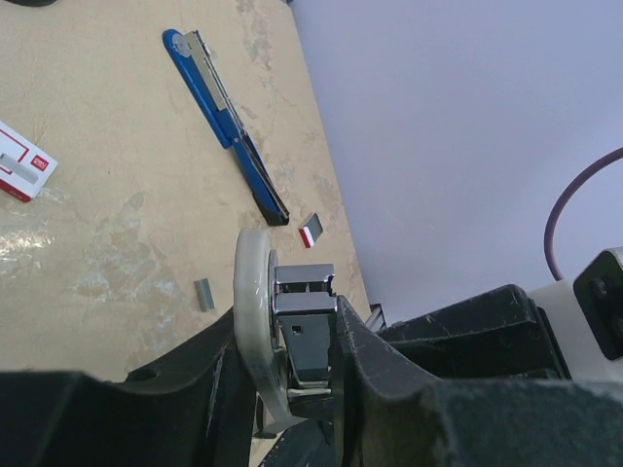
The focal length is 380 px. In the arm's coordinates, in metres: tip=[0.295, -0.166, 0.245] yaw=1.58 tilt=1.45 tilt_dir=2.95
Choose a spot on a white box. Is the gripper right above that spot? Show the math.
White box: pixel (26, 167)
Going straight down, the gripper lands at: (3, 356)
Gap right in the image ≈ -0.037 m, after correcting for the viewing angle (in raw pixels, the point is right of the landing spot)
Gap up in the image ≈ 0.127 m
Image right, in the arm's axes = (cos(yaw), sin(yaw)) = (cos(1.58), sin(1.58)) = (-0.009, 1.000)
Image up, in the arm's axes = (-sin(yaw), cos(yaw)) = (-1.000, -0.009)
Move = gap right × image right + gap up × image up = -0.037 × (-0.009, 1.000) + 0.127 × (-1.000, -0.009) = (-0.127, -0.038) m
Target = tip + move = (0.295, -0.166) + (-0.127, -0.038) = (0.168, -0.204) m
Distance to move = √((-0.127)² + (-0.038)²) = 0.133 m
Lined up (within 0.02 m)? 0.133 ≥ 0.02, so no
